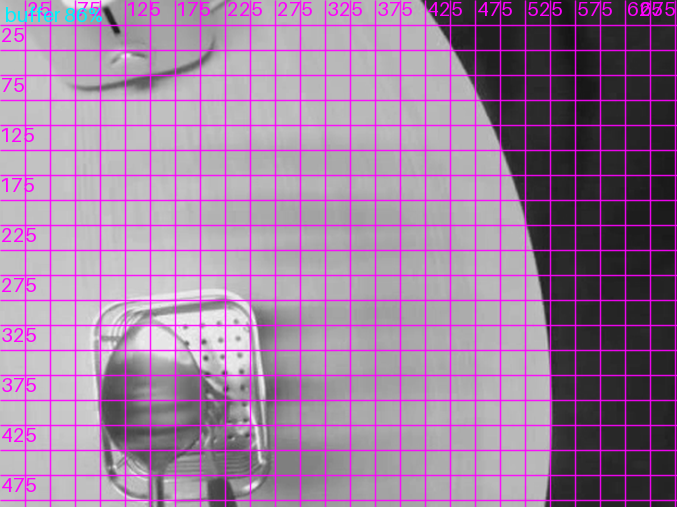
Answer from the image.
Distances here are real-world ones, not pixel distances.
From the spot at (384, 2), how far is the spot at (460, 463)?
About 45.7 cm.
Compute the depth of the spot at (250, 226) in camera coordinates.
About 31.7 cm.
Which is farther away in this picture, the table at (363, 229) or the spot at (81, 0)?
The table at (363, 229).
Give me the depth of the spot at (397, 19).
About 40.3 cm.
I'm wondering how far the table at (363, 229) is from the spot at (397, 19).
About 25.4 cm.
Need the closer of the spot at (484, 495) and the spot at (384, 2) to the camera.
The spot at (484, 495).
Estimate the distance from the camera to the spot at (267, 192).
About 32.7 cm.
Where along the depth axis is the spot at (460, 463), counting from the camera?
About 29.8 cm.
